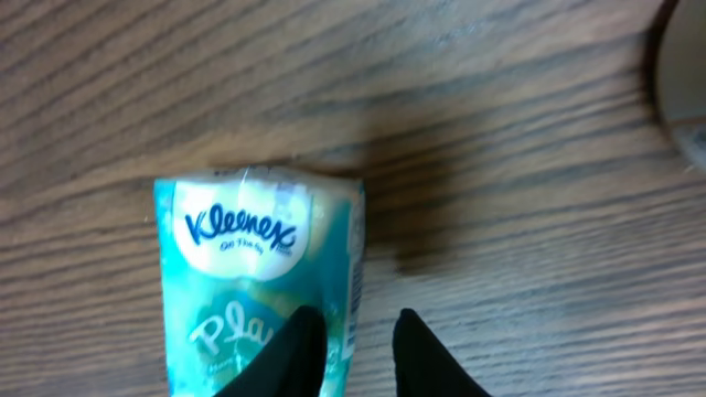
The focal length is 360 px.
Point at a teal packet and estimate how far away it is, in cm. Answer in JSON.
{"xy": [260, 225], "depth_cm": 8.7}
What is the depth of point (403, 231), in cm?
11.0
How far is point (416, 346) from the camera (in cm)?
7.1
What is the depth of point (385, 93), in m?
0.101
